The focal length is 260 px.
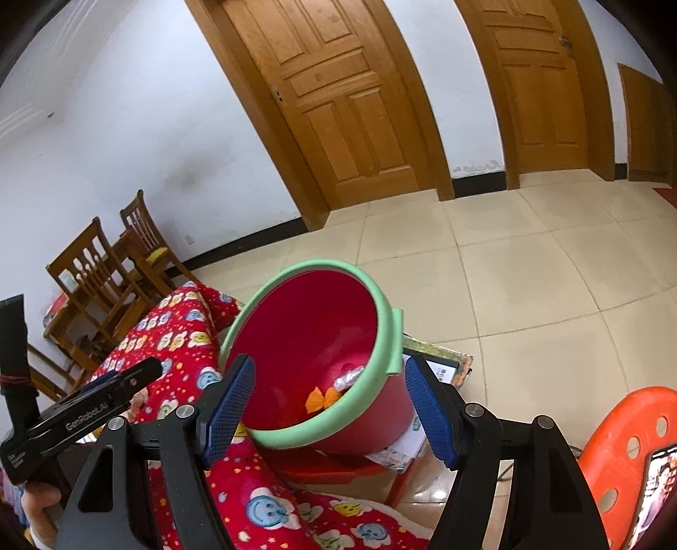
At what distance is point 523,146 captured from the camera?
3.723ft

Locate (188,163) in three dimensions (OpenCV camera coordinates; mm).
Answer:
(-1040, -913, 1534)

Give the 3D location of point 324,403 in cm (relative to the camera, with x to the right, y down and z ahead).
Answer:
(-1.5, 21.0, 45.2)

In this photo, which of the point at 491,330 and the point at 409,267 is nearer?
the point at 491,330

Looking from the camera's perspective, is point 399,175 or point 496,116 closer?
point 496,116

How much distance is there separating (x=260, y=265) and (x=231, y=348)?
1433 millimetres

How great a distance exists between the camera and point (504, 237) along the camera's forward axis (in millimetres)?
979

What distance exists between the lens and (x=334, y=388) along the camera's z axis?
1.570ft

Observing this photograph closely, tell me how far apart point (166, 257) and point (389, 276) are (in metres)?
1.519

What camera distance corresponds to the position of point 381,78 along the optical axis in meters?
1.138

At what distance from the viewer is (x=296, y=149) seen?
5.061 ft

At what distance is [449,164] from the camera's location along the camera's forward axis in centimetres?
124.1

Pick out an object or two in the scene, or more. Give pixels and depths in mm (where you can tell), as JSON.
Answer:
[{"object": "bucket", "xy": [372, 389], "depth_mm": 218}, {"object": "orange wrapper", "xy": [318, 399], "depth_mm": 463}, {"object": "foil scrap", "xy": [349, 377]}, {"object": "floor", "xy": [529, 275], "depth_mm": 787}, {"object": "low red stand", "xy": [338, 465], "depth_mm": 302}]

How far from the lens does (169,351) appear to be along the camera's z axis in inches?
12.55

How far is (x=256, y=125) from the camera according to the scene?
128.4 centimetres

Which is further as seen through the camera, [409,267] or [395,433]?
[409,267]

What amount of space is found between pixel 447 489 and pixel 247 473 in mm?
558

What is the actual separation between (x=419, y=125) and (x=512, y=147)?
576 mm
